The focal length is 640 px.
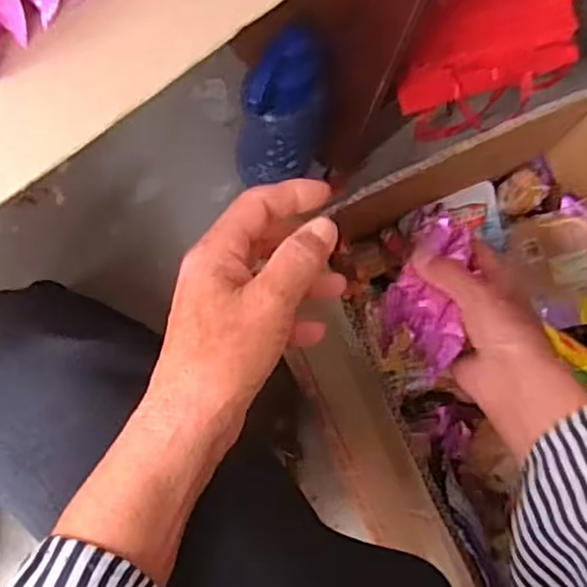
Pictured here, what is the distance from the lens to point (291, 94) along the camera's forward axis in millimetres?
695

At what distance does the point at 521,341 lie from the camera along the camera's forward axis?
428 millimetres

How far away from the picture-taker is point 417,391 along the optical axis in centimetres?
60.9

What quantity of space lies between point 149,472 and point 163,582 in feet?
0.187

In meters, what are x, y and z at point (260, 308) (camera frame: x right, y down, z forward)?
(-0.016, 0.008, 0.273)

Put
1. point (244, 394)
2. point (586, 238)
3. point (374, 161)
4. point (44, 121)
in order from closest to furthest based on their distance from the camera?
point (244, 394)
point (44, 121)
point (586, 238)
point (374, 161)

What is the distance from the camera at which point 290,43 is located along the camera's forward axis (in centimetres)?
65.4

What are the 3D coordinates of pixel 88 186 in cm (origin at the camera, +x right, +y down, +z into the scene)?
(-27.3, -13.3, 83.9)

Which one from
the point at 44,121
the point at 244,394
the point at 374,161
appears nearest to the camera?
the point at 244,394

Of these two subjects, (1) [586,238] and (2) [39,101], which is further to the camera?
(1) [586,238]

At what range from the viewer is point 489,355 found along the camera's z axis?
0.442 metres

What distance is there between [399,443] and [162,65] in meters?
0.299

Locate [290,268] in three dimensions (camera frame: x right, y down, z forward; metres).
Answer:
(-0.004, -0.008, 0.289)

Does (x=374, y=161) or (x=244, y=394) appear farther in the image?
(x=374, y=161)

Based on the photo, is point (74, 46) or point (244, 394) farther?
point (74, 46)

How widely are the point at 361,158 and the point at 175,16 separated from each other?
20.32 inches

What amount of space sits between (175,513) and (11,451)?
0.088 meters

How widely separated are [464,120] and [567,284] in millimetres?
257

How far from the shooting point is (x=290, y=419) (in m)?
0.729

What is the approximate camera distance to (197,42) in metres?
0.345

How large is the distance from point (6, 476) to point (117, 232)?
0.576m

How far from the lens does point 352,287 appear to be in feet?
1.926

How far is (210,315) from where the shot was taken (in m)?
0.270
